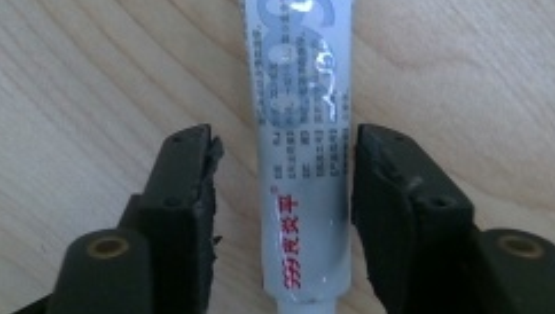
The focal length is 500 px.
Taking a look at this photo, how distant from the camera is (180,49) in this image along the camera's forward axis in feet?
0.380

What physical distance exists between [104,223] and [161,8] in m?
0.058

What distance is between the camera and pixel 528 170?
0.407 ft

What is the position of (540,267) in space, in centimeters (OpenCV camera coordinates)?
(3.4, 1.4, 6.7)

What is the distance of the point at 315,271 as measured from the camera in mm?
96

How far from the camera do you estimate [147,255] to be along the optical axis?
6.6 centimetres

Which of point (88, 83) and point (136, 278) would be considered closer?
point (136, 278)

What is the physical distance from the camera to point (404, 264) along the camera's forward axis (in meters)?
0.077

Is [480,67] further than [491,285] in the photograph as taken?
Yes

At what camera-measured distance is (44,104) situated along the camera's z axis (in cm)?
12.0

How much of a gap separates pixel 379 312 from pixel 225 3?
9.0 cm

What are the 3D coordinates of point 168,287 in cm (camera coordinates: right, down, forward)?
(-1.6, 1.9, 7.3)

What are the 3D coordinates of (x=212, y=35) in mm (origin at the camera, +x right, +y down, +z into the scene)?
(-15, -28, 115)

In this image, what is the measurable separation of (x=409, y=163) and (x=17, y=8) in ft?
0.314

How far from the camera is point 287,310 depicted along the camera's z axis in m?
0.100

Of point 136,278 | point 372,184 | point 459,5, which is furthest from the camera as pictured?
point 459,5

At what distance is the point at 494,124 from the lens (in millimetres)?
121

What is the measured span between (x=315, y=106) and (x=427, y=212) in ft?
0.117

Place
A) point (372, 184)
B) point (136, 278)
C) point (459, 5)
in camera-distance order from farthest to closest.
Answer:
1. point (459, 5)
2. point (372, 184)
3. point (136, 278)

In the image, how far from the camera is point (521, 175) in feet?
0.408

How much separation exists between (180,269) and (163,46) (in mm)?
62

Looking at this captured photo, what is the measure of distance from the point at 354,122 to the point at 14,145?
86 millimetres

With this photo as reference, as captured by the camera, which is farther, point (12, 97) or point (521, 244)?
point (12, 97)
